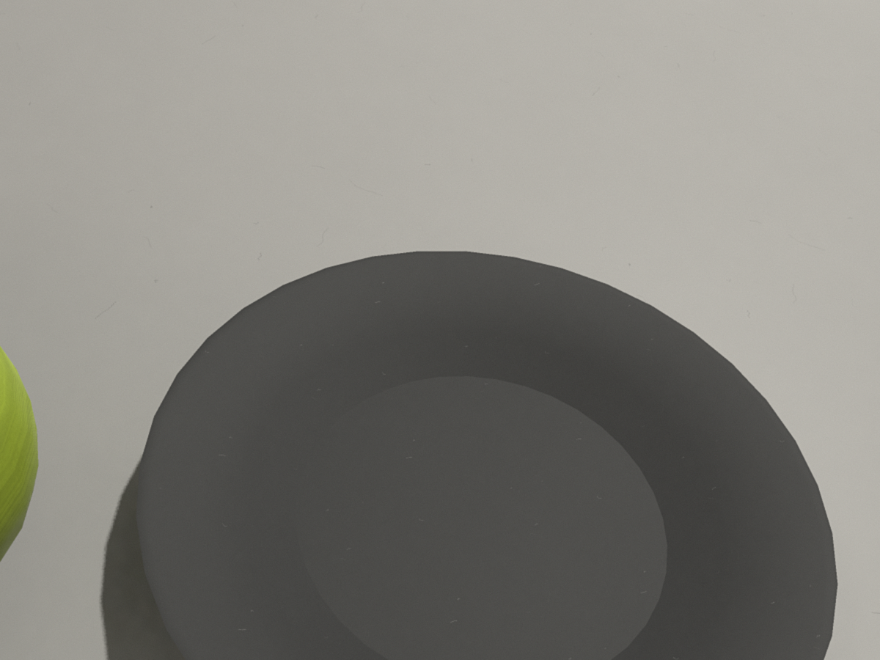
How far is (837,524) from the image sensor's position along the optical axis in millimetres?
290

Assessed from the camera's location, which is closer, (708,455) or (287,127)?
(708,455)

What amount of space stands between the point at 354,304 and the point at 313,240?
5.2cm

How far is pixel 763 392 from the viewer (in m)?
0.325

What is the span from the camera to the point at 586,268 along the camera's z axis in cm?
35.7

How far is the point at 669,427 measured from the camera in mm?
295

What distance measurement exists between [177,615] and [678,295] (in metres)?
0.208

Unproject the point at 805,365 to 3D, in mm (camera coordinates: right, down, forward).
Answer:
(122, 12, 337)

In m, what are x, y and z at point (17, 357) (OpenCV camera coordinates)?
(-0.122, 0.008, 0.294)

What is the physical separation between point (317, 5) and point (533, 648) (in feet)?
1.073

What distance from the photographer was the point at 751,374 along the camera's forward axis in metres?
0.330

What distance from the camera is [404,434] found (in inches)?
11.31

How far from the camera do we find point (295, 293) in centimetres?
29.9

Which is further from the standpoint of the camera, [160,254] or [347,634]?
[160,254]

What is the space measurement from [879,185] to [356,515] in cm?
28.0

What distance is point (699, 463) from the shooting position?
0.286m

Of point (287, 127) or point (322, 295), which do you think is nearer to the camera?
point (322, 295)
